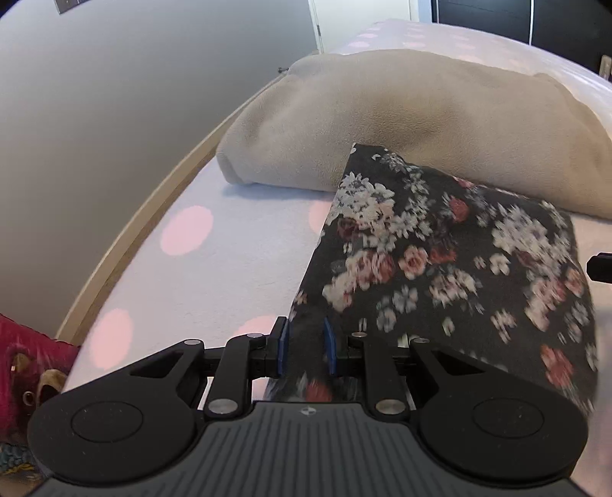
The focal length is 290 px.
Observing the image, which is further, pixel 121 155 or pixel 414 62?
pixel 121 155

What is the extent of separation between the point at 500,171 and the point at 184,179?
1.615 meters

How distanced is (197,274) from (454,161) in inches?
11.50

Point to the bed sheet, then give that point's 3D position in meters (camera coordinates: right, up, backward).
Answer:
(191,268), at (-0.118, -0.013, -0.267)

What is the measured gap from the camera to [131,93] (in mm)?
1027

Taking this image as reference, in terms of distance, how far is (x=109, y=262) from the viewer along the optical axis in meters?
1.169

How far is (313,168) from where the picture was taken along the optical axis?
0.294m

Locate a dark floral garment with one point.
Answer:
(440,260)

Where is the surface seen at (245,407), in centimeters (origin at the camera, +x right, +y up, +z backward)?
(-1.6, -3.7, -6.1)

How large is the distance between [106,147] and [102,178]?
152 millimetres

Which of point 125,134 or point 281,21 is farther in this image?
point 281,21

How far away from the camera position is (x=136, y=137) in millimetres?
1160

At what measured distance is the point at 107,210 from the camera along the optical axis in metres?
1.119

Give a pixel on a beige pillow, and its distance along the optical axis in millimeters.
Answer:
(402, 115), 281 millimeters

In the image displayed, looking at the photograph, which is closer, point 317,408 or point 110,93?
point 317,408

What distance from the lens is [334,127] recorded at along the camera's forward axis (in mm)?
298

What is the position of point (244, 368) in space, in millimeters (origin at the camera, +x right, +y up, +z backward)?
(-19, -34, -77)

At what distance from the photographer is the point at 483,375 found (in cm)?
6.4

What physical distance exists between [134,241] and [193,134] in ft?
2.390

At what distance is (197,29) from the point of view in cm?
119.2
